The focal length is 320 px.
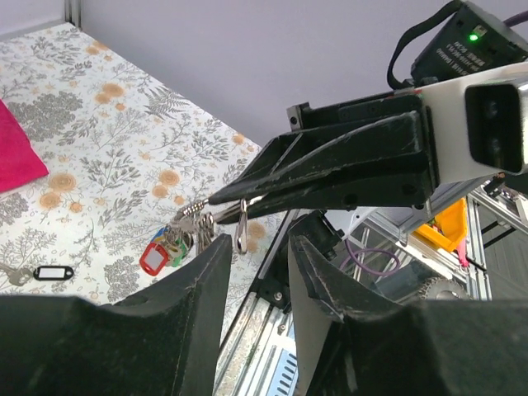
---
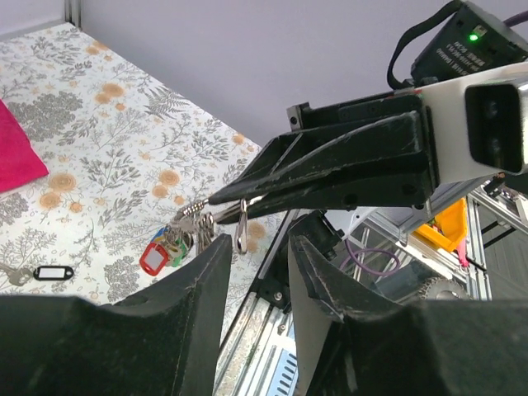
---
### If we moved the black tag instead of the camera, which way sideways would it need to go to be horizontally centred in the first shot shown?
right

